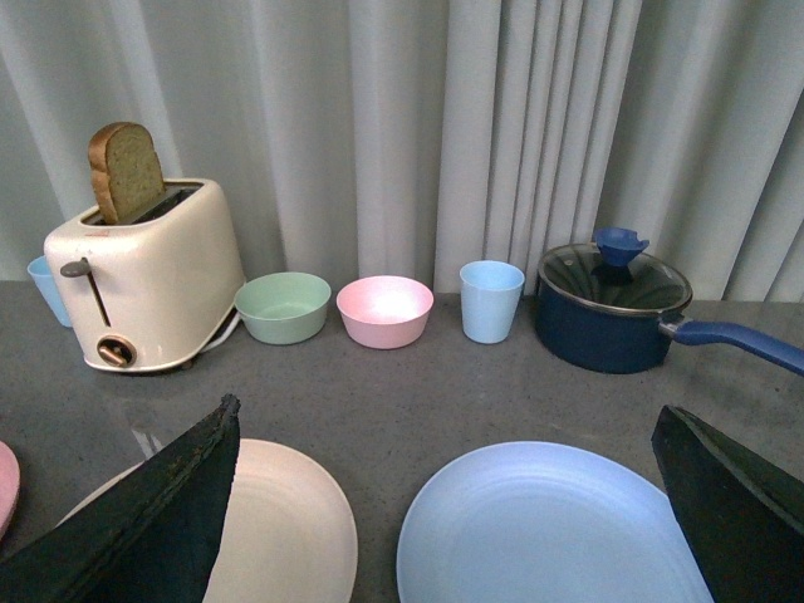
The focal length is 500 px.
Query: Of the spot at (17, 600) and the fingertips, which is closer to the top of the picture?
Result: the fingertips
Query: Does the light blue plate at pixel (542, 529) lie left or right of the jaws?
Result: right
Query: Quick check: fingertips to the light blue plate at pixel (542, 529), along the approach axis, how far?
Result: 0.171m
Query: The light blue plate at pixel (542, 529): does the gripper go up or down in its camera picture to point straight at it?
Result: down
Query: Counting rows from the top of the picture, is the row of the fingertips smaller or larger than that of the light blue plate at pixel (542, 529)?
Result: smaller
